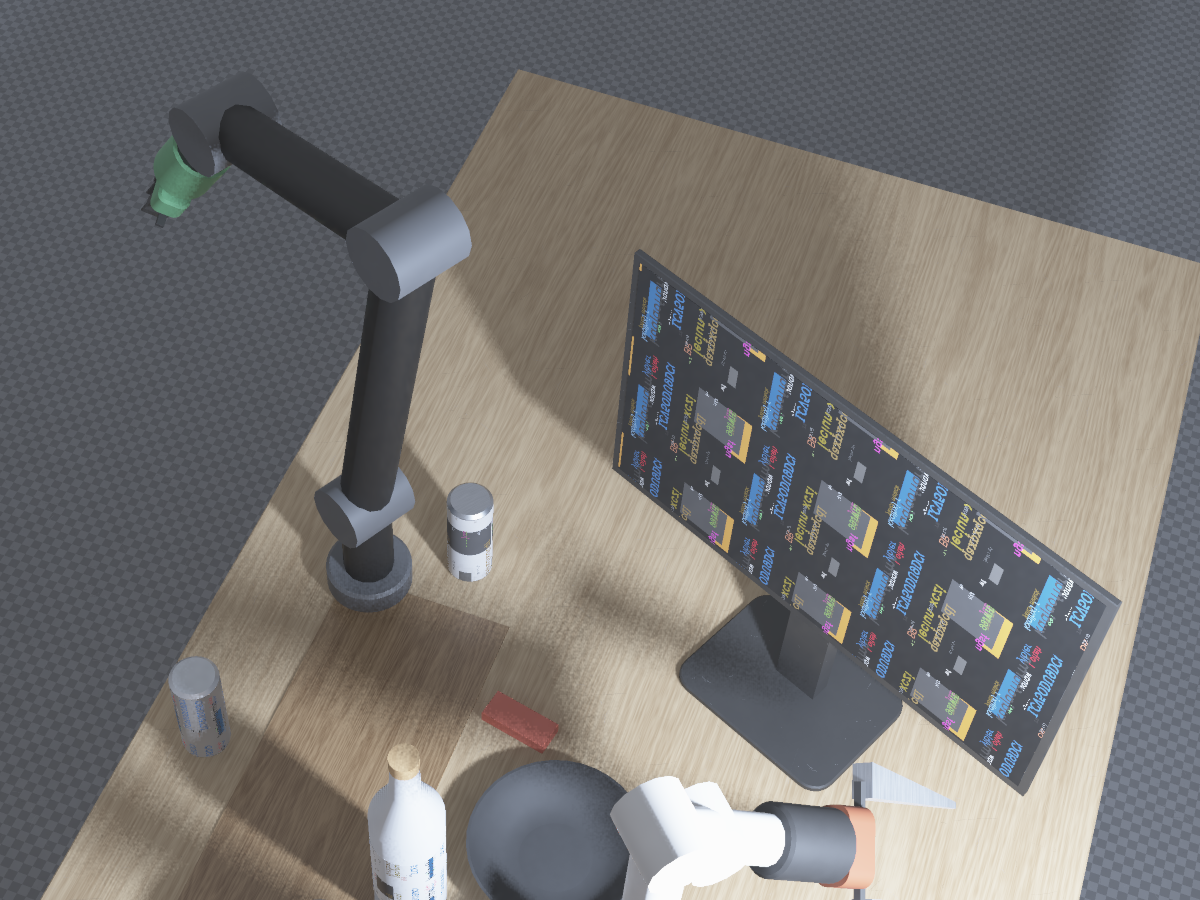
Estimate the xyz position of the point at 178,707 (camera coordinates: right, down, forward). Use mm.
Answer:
(-446, 272, 2033)

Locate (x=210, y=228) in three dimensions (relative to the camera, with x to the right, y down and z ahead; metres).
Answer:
(-0.783, -0.445, 3.865)

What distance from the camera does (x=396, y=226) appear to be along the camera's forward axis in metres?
1.675

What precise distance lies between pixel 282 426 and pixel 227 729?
4.991 feet

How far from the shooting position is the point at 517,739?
2.147 meters

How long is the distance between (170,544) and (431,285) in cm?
178.8

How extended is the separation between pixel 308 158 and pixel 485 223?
84.7 cm

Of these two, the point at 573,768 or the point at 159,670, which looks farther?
the point at 159,670

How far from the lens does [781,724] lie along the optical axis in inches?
85.39

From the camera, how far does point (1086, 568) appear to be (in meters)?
2.336

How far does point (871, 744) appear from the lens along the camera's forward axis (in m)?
2.166

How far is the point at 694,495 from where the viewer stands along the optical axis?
6.886 ft

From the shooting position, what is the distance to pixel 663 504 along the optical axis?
2160 mm

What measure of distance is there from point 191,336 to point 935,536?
2.191 meters

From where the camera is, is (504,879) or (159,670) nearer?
(504,879)

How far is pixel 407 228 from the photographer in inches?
66.02

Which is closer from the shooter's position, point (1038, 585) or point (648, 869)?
point (648, 869)
